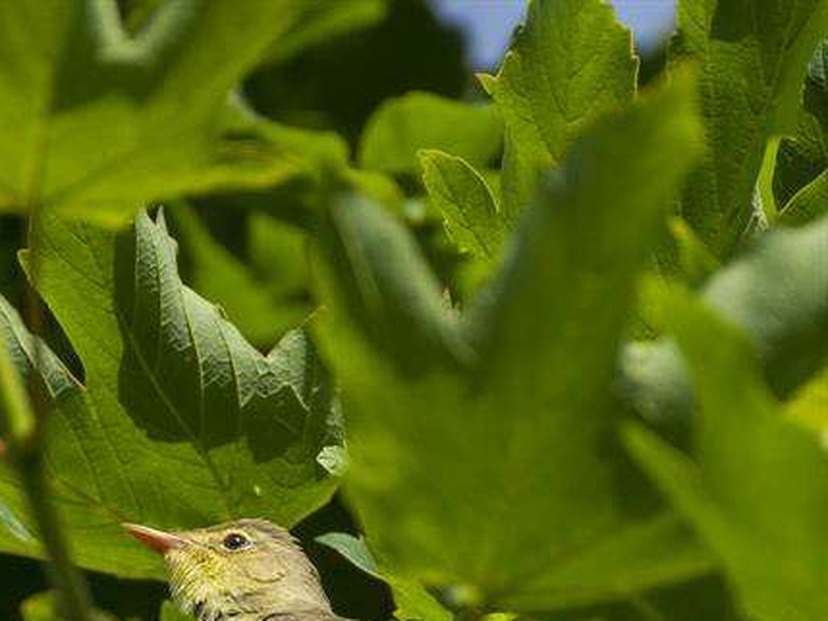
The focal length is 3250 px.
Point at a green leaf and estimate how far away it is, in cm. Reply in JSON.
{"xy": [510, 382], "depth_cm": 54.6}
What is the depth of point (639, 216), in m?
0.537
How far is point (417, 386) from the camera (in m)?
0.549
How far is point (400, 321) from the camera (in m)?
0.548
